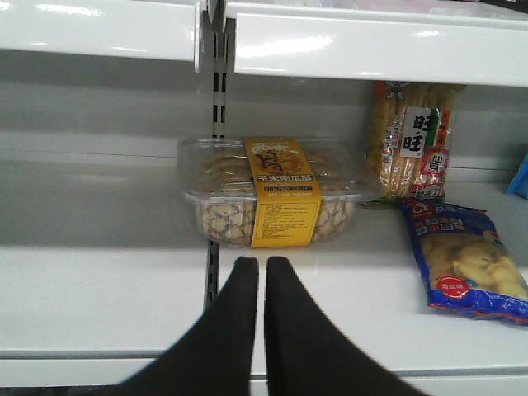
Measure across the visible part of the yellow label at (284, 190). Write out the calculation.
True span ≈ 7.0 cm
Edge pixels: (257, 193), (319, 188)
Span in pixels = √((319 − 257)² + (193 − 188)²) = 62 px
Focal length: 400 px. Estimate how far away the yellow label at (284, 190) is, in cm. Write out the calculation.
Distance from the camera = focal length × true span ÷ span in pixels = 400 × 7.0 ÷ 62 = 45.2 cm
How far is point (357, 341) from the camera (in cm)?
40.0
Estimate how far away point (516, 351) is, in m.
0.399
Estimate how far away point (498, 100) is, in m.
0.638
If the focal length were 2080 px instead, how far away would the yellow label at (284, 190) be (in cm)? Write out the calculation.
Distance from the camera = focal length × true span ÷ span in pixels = 2080 × 7.0 ÷ 62 = 234.8 cm
